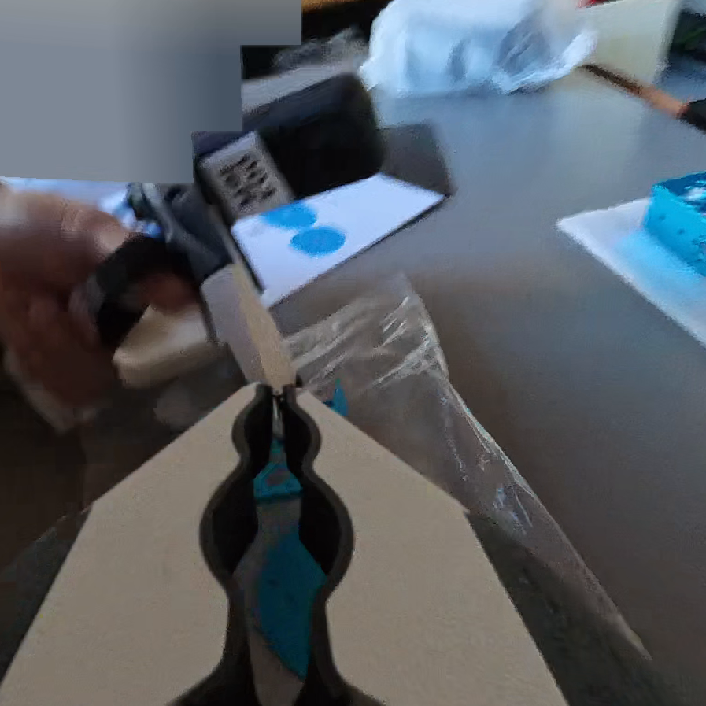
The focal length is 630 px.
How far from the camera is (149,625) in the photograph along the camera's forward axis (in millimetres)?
70

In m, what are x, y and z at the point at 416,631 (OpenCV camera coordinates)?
(0.008, 0.034, 0.073)

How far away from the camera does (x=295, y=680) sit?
0.19 m

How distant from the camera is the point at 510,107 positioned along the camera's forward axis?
56.7 centimetres

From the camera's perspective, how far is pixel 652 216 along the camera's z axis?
38.3cm

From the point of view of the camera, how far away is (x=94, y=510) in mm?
90

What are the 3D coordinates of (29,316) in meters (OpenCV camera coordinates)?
(-0.140, -0.014, 0.266)

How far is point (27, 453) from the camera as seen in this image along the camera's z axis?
0.936 feet

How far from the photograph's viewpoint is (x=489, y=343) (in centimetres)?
32.9

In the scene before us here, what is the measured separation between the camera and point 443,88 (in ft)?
1.95

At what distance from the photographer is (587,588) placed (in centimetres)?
21.4

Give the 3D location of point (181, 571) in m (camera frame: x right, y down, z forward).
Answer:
(-0.023, 0.029, 0.079)
